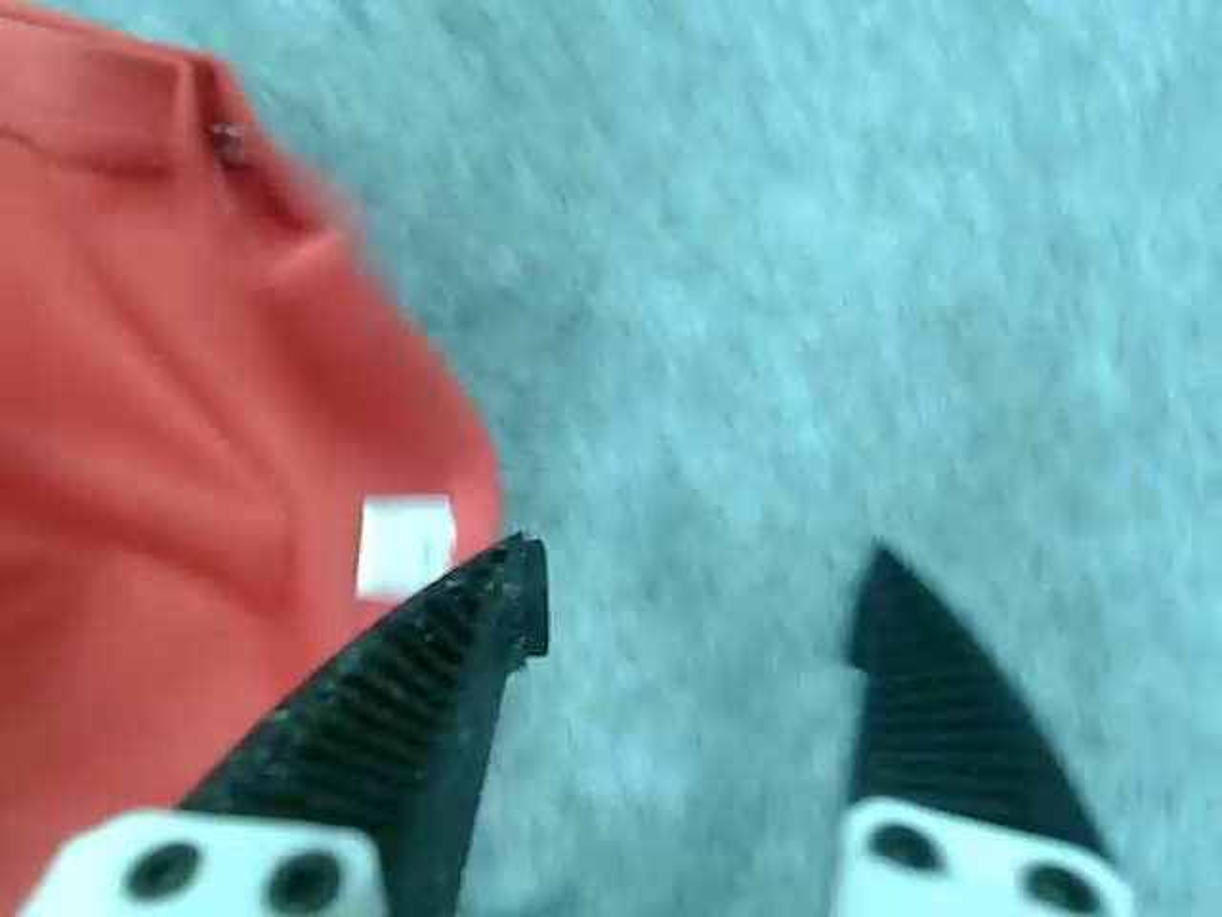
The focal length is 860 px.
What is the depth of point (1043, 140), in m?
0.184
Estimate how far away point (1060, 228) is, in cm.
18.8
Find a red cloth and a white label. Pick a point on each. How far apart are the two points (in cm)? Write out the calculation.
Red cloth: at (174, 402), depth ≈ 14.8 cm
White label: at (405, 545), depth ≈ 16.0 cm
Gap across the image ≈ 4.5 cm
Depth gap = 16.0 − 14.8 = 1.2 cm
Total distance = √(gap across the image² + depth gap²) = √(4.5² + 1.2²) = 4.7 cm
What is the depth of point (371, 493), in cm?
15.7
